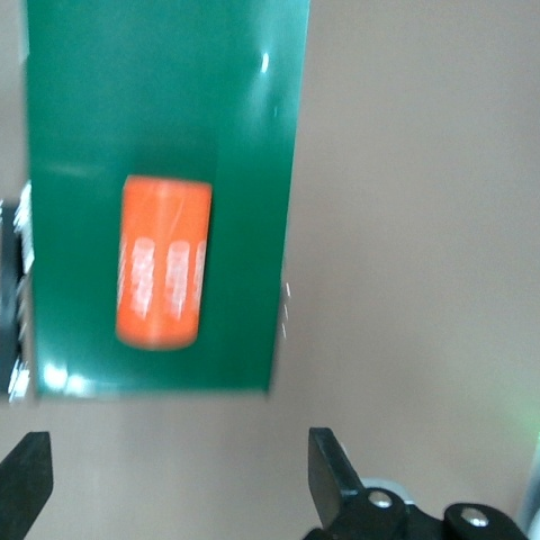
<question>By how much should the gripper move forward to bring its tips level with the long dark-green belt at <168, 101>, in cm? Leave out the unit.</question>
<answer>8.6</answer>
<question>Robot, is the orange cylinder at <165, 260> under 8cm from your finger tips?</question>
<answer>nope</answer>
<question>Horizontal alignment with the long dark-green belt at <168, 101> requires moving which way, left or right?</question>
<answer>left</answer>
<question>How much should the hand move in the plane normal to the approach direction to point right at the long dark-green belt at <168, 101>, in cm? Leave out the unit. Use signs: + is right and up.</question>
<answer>[-1.3, 15.0]</answer>
